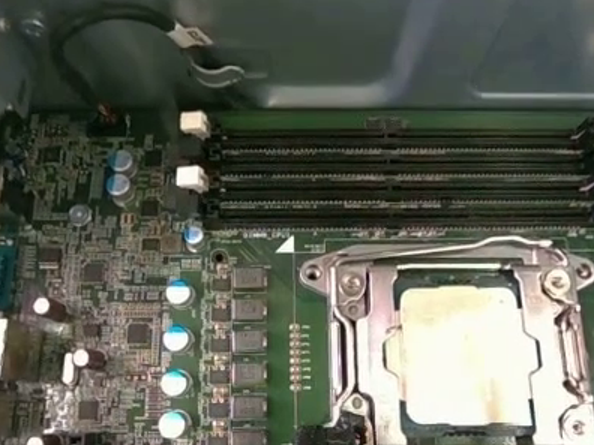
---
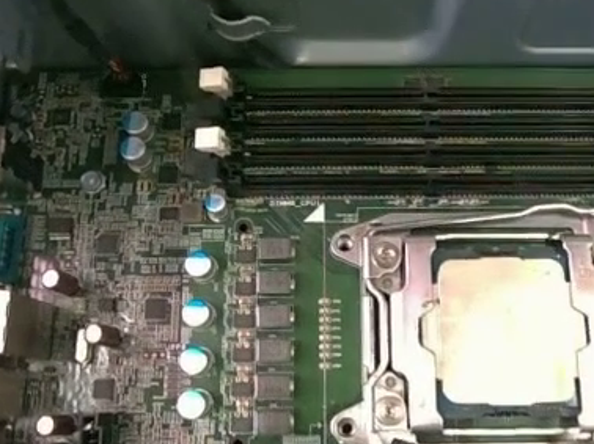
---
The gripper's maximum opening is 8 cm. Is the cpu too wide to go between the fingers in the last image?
No.

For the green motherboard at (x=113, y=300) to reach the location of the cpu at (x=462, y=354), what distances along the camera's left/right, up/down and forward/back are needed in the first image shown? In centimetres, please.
Right by 11.5 cm; down by 1.6 cm; back by 1.2 cm.

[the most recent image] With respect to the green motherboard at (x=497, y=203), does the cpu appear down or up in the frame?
Down.

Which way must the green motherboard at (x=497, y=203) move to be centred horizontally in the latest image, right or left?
Left.

